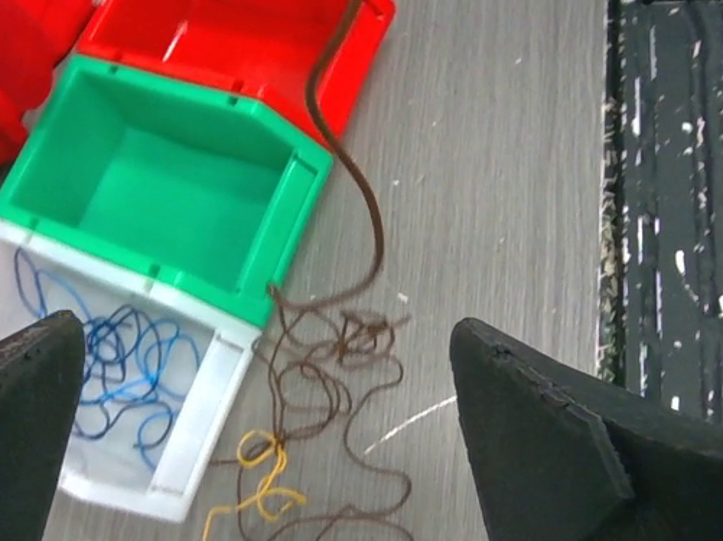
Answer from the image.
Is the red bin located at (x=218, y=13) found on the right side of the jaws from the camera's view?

nope

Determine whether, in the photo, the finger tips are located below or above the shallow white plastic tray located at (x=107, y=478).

above

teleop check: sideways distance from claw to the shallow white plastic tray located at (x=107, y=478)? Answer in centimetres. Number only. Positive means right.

-9.1

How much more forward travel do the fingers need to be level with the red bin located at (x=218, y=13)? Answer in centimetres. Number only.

37.3

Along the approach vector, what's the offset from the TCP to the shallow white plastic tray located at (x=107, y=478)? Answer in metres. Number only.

0.043

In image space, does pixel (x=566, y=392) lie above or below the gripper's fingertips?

below

